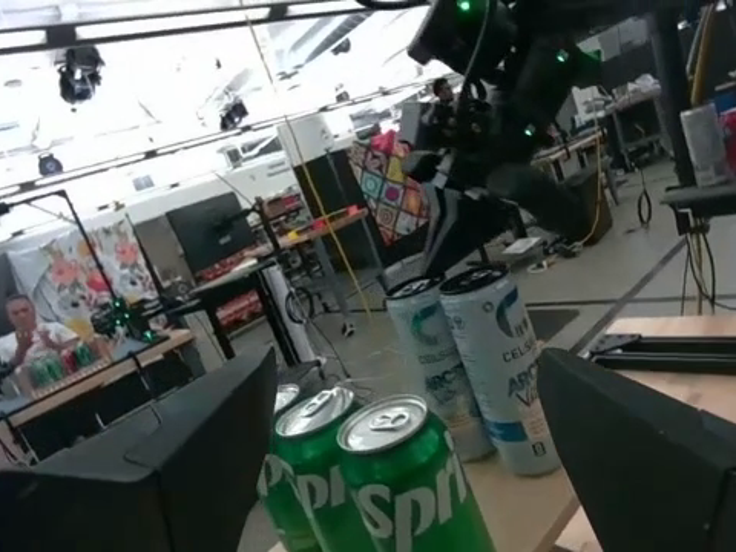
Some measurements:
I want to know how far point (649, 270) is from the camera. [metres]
Approx. 3.26 meters

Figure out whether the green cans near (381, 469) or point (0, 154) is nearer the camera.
The green cans near (381, 469)

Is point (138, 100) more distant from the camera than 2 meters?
Yes

